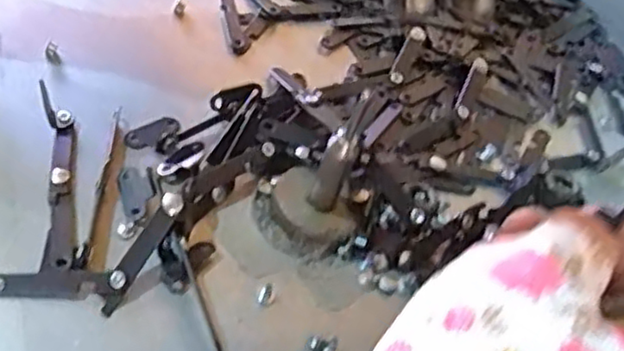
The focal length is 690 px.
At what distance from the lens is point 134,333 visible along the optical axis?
0.821ft

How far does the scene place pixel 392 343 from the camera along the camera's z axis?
0.544 ft

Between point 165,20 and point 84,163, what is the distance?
0.123m

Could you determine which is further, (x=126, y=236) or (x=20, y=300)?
(x=126, y=236)

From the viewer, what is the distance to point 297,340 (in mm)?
268

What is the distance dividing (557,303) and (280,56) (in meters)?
0.259

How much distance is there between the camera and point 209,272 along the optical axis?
27.8 cm

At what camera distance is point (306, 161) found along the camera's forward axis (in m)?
0.322

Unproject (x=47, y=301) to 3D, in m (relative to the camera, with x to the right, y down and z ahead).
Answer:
(-0.100, 0.047, 0.248)

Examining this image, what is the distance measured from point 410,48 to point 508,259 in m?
0.251

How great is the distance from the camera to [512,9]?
0.469 meters

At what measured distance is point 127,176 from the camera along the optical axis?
0.983ft

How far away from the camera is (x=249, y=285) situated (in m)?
0.279

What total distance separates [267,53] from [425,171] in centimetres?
11.2

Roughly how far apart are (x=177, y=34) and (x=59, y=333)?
0.197 metres

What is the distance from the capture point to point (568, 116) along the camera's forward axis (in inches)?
16.49

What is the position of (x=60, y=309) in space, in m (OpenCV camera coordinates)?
(-0.095, 0.050, 0.248)

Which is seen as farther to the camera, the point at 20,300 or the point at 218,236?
the point at 218,236

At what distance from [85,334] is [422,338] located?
138 mm

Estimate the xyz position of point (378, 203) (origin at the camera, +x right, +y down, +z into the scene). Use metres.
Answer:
(0.029, 0.013, 0.324)
